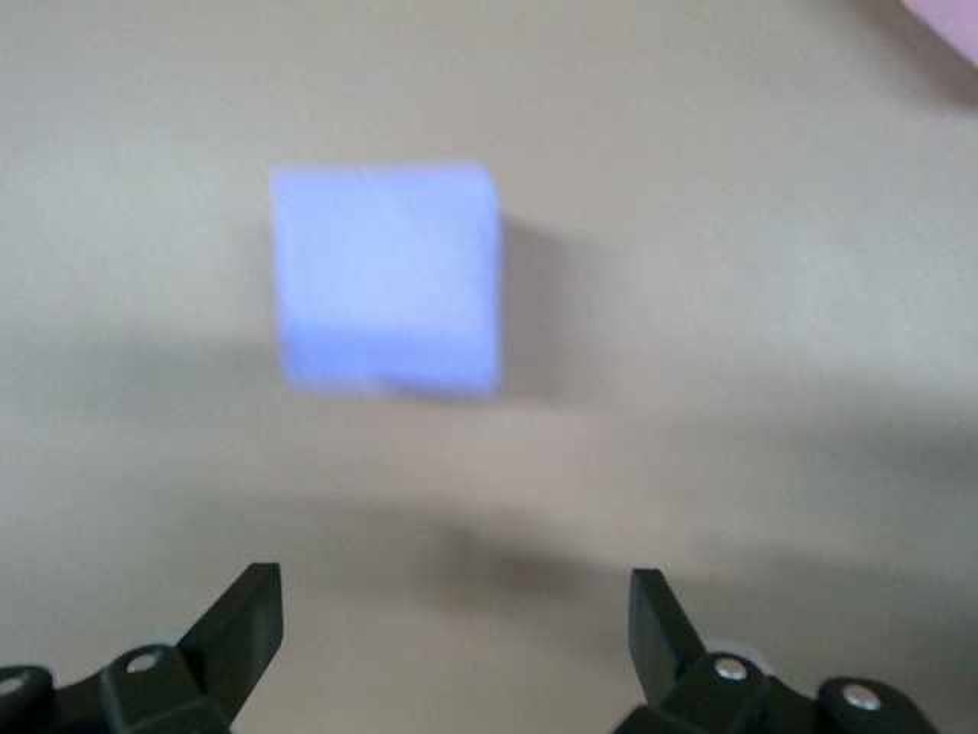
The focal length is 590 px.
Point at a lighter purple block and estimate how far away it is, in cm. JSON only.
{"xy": [388, 277], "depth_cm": 16.5}
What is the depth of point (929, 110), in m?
0.208
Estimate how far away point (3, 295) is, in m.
0.235
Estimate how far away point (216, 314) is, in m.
0.230
